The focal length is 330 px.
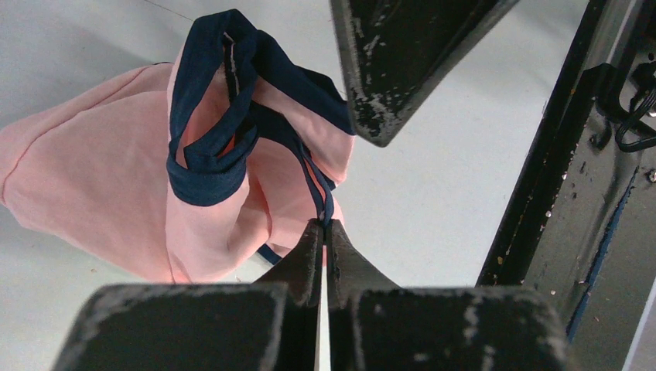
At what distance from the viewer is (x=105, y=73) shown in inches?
7.36

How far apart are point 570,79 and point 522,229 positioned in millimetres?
126

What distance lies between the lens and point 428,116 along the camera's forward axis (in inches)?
9.15

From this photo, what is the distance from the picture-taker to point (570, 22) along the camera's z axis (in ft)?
0.85

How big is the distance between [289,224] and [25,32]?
6.94 inches

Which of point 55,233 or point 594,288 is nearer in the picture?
point 55,233

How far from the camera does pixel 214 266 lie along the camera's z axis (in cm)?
16.8

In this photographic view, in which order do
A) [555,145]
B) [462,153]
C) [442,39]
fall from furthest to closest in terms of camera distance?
[555,145]
[462,153]
[442,39]

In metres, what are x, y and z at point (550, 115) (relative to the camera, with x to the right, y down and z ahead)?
(0.172, -0.055, 0.257)

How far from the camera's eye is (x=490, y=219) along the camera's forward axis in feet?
0.81

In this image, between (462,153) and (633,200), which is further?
(633,200)

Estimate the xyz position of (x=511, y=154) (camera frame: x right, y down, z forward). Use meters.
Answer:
(0.136, -0.024, 0.249)

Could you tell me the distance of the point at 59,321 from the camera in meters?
0.18

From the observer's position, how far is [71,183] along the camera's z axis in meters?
0.17

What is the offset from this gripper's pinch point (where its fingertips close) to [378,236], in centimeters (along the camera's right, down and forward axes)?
(3.4, 1.5, 7.7)

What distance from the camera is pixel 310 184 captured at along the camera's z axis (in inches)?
5.94

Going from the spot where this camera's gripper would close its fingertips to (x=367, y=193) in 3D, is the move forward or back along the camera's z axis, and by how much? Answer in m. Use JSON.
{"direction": "forward", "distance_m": 0.074}

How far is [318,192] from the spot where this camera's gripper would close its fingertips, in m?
0.02

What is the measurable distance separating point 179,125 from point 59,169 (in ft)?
0.34

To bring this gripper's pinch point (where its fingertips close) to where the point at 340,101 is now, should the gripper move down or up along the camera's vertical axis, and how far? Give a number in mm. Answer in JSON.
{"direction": "up", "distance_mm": 52}

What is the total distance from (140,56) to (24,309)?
154 mm

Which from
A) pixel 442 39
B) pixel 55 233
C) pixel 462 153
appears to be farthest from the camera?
pixel 462 153

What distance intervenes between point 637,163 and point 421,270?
0.671 ft

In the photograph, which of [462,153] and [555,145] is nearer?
[462,153]

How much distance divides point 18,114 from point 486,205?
0.30 meters

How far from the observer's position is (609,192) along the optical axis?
26.6 centimetres

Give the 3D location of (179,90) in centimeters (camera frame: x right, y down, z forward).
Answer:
(-5.5, -3.5, 12.1)
